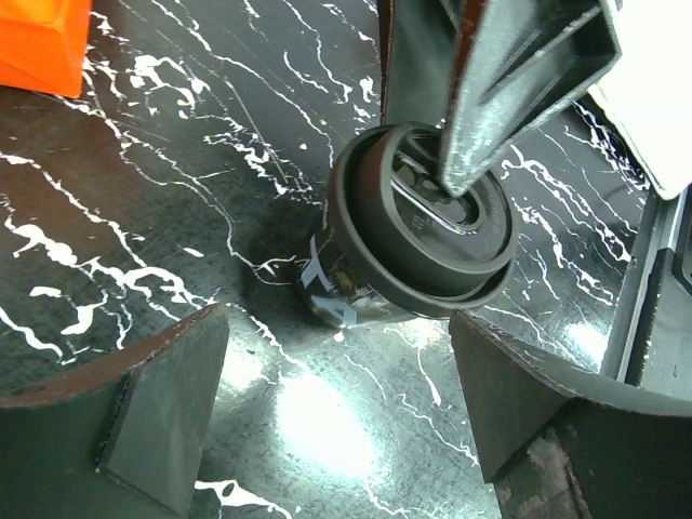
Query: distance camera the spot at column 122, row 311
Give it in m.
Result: 0.206 m
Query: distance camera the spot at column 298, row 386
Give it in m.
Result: 0.232 m
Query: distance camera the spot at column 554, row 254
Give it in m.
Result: 0.356 m
